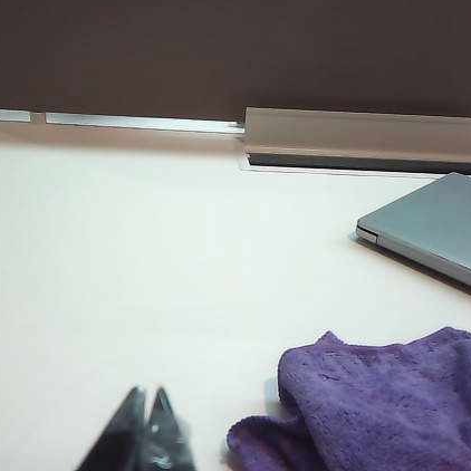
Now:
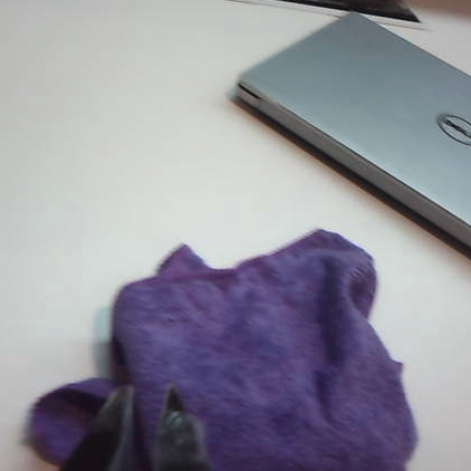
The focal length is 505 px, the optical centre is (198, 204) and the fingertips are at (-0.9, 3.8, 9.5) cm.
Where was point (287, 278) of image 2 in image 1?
[423, 361]
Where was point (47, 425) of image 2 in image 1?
[239, 449]
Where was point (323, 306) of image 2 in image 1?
[458, 379]
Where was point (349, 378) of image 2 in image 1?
out of view
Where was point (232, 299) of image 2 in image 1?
[376, 373]
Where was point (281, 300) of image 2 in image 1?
[421, 375]
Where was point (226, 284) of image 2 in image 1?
[369, 360]
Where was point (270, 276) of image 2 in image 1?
[408, 360]
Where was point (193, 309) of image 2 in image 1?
[343, 372]
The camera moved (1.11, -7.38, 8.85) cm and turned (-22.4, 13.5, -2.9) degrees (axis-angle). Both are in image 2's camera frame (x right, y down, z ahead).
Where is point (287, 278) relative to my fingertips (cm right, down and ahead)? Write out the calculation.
In image 1: (423, 361)
Lens distortion: small
Corrected for the turn = (423, 361) rotated by (22.4, -13.5, 2.9) degrees = (282, 161)
Disparity in y = 161 - 278 = -117 px
Pixels from centre = 161 - 204 = -43 px
Depth = (focal length · move down - pixels from centre · move ahead) / disparity = (505 · (-7.38) - (-43) · 8.85) / (-117) = (-3726.9 - (-380.55)) / (-117) = -3346.35 / (-117) = 28.6 cm
Right of the camera = (x - centre x) · depth / focal length = (287 - 198) · 28.6 / 505 = 5.0 cm
Down from the camera = (y - centre y) · depth / focal length = (278 - 204) · 28.6 / 505 = 4.2 cm
Offset = (right, down, depth) - fingertips = (5.0, 4.2, 28.6) - (-0.9, 3.8, 9.5) = (5.9, 0.4, 19.1) cm
Is that point where the fingertips would close? no
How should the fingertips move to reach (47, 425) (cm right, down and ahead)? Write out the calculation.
In image 1: (239, 449)
Lens distortion: small
Corrected for the turn = (239, 449) rotated by (22.4, -13.5, 2.9) degrees = (113, 234)
Disparity in y = 234 - 425 = -191 px
Pixels from centre = 234 - 204 = 30 px
Depth = (focal length · move down - pixels from centre · move ahead) / disparity = (505 · (-7.38) - 30 · 8.85) / (-191) = (-3726.9 - 265.5) / (-191) = -3992.4 / (-191) = 20.9 cm
Right of the camera = (x - centre x) · depth / focal length = (47 - 198) · 20.9 / 505 = -6.2 cm
Down from the camera = (y - centre y) · depth / focal length = (425 - 204) · 20.9 / 505 = 9.1 cm
Offset = (right, down, depth) - fingertips = (-6.2, 9.1, 20.9) - (-0.9, 3.8, 9.5) = (-5.3, 5.3, 11.4) cm
Is that point where the fingertips would close? no
